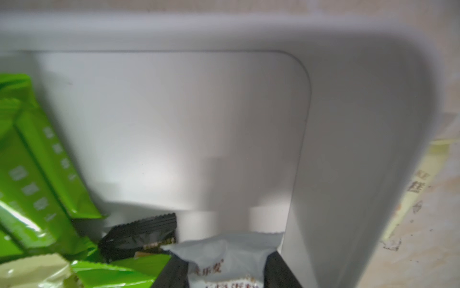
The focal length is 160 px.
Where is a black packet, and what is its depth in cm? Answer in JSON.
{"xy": [142, 235], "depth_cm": 10.7}
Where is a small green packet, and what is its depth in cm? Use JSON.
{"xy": [98, 275], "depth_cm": 9.0}
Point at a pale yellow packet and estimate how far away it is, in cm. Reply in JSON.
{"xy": [43, 271], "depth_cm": 8.4}
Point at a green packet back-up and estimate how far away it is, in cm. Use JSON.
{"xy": [36, 134], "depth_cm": 7.6}
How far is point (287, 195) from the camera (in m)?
0.11
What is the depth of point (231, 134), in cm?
9.0
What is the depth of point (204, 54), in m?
0.08
